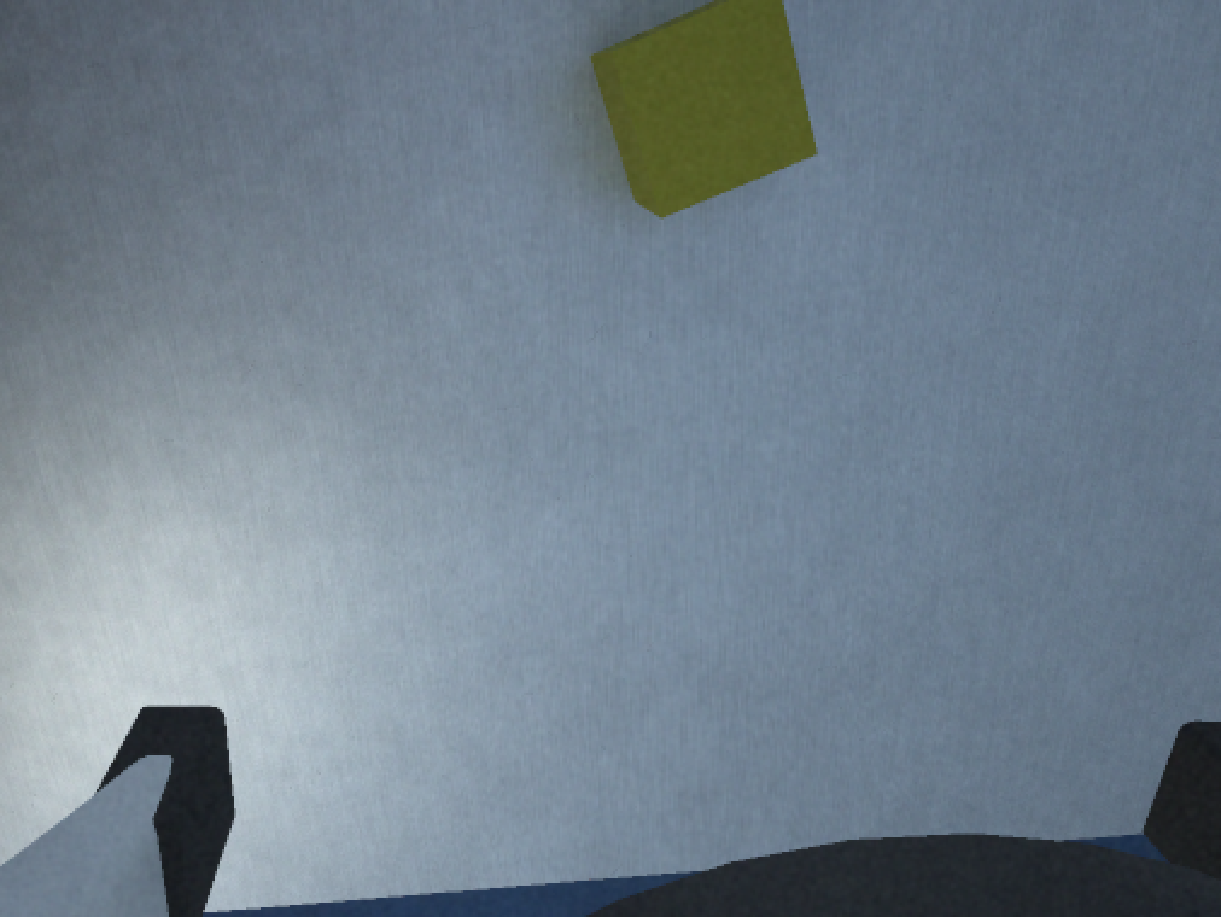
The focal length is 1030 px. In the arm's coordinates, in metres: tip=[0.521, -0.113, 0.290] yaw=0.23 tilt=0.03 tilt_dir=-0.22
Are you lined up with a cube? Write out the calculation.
Cube: at (705, 102)
Going straight down, the gripper lands at: (511, 273)
Error right in the picture ≈ 0.062 m
Error up in the picture ≈ 0.068 m
Picture right, in the arm's axes = (cos(yaw), sin(yaw)) = (cos(0.23), sin(0.23)) = (0.974, 0.228)
Picture up, in the arm's axes = (-sin(yaw), cos(yaw)) = (-0.228, 0.974)
Move = error right × picture right + error up × picture up = 0.062 × (0.974, 0.228) + 0.068 × (-0.228, 0.974) = (0.045, 0.080) m
Target = tip + move = (0.521, -0.113) + (0.045, 0.080) = (0.566, -0.033) m
Distance to move = √(0.045² + 0.080²) = 0.092 m
Lined up (within 0.02 m)? 0.092 ≥ 0.02, so no
